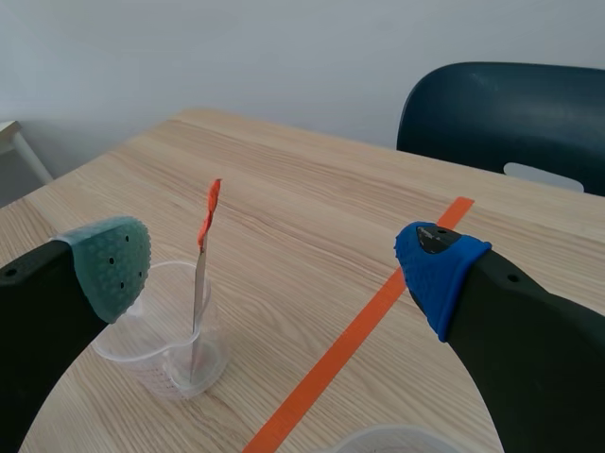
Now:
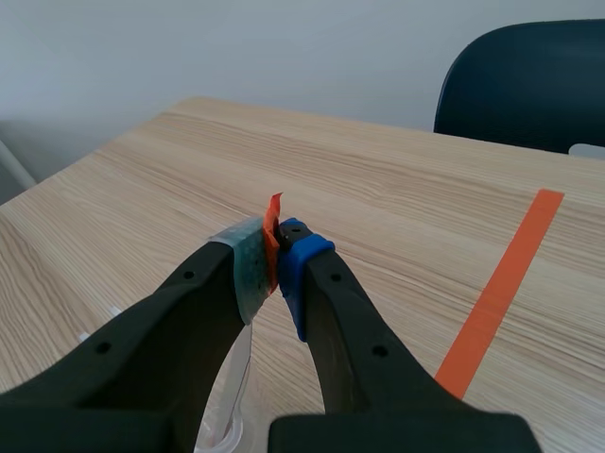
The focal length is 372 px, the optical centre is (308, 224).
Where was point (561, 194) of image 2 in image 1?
[472, 201]
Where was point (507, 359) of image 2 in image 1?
[401, 314]
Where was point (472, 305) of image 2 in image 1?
[386, 278]
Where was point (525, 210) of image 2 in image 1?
[442, 212]
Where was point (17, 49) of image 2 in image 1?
[45, 60]
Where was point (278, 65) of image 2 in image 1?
[275, 82]
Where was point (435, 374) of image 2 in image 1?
[349, 324]
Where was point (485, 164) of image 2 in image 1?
[422, 176]
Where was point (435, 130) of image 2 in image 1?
[397, 147]
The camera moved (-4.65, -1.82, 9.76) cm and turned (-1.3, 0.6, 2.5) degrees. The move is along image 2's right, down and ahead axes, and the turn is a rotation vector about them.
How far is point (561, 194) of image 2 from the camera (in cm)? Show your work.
Match in image 1: (472, 201)
Lens distortion: small
Corrected for the turn = (472, 201) rotated by (1.3, -0.6, -2.5) degrees = (466, 186)
Parallax in x = 466 - 561 = -95 px
Pixels from centre = 466 - 308 = 158 px
Depth = (focal length · move right - pixels from centre · move ahead) / parallax = (372 · (-4.65) - 158 · 9.76) / (-95) = (-1729.8 - 1542.08) / (-95) = -3271.88 / (-95) = 34.4 cm
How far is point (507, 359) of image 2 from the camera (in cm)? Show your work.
Match in image 1: (401, 314)
Lens distortion: small
Corrected for the turn = (401, 314) rotated by (1.3, -0.6, -2.5) degrees = (400, 301)
Parallax in x = 400 - 507 = -107 px
Pixels from centre = 400 - 308 = 92 px
Depth = (focal length · move right - pixels from centre · move ahead) / parallax = (372 · (-4.65) - 92 · 9.76) / (-107) = (-1729.8 - 897.92) / (-107) = -2627.72 / (-107) = 24.6 cm
